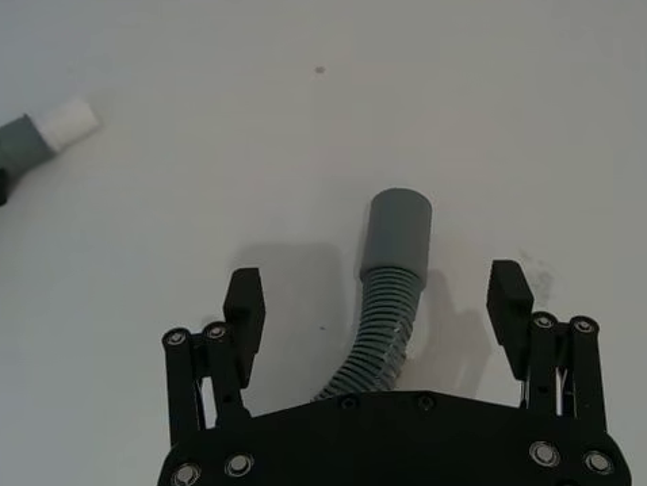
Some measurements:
From where this photo was taken, how far away is the point at (122,367)? Report lengths in centimeters. Answer in a sentence. The camera sees the point at (122,367) at a depth of 21.2 cm.
How far is the point at (325,276) from me, looking through this camera? Report lengths in centimeters. Answer in a sentence. From the lens, the point at (325,276) is about 22.7 cm away.
From this vantage point, how far off is the point at (399,416)? Report lengths in centimeters. Answer in a sentence. The depth of the point at (399,416) is 11.5 cm.
Out of the point at (459,122) and the point at (91,14), which one is the farther away? Answer in a sentence. Of the point at (459,122) and the point at (91,14), the more remote from the camera is the point at (91,14).
Please tell me the depth of the point at (39,206) as seen from the camera. Report lengths in centimeters. Answer in a sentence. The distance between the lens and the point at (39,206) is 25.5 cm.
I want to know how far the point at (179,210) is from the camera. Report lengths in centimeters. Answer in a sentence. The range from the camera to the point at (179,210) is 24.6 cm.
